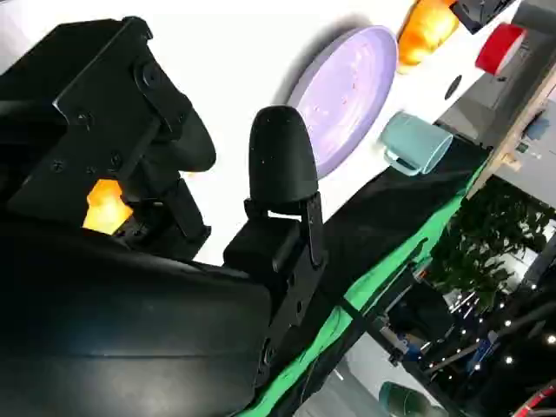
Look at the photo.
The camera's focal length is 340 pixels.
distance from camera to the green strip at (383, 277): 40.1 inches
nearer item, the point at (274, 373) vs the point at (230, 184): the point at (230, 184)
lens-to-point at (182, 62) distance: 9.0 inches
